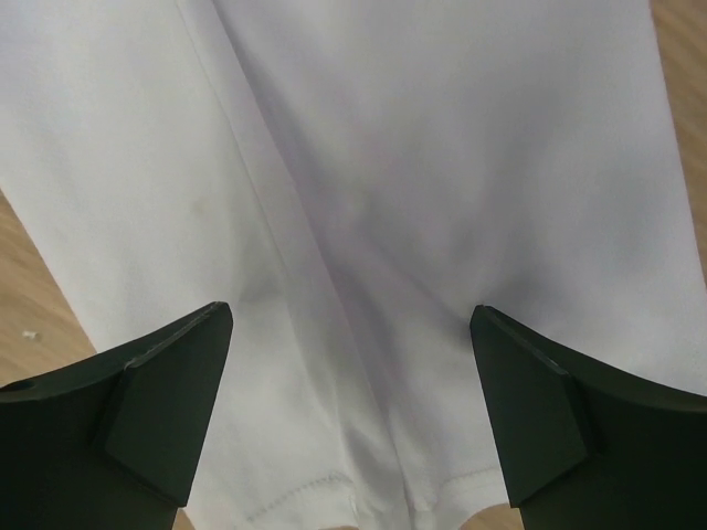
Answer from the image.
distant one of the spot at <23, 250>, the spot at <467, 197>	The spot at <23, 250>.
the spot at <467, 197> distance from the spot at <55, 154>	14.1 cm.
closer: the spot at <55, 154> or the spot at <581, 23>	The spot at <581, 23>.
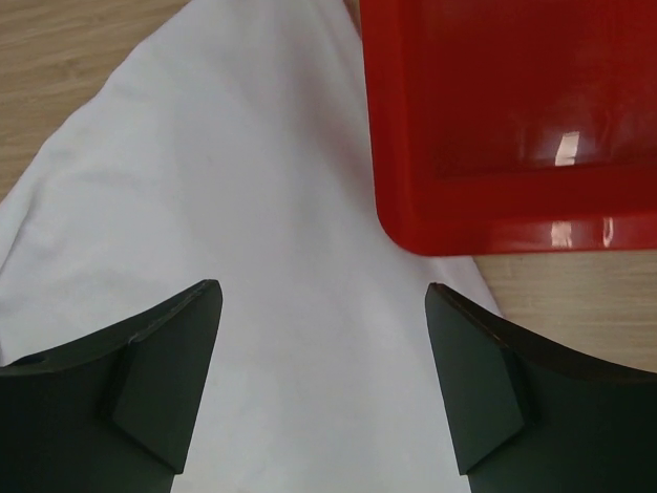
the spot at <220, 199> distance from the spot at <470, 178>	14.5 cm.
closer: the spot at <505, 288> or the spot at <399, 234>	The spot at <399, 234>.
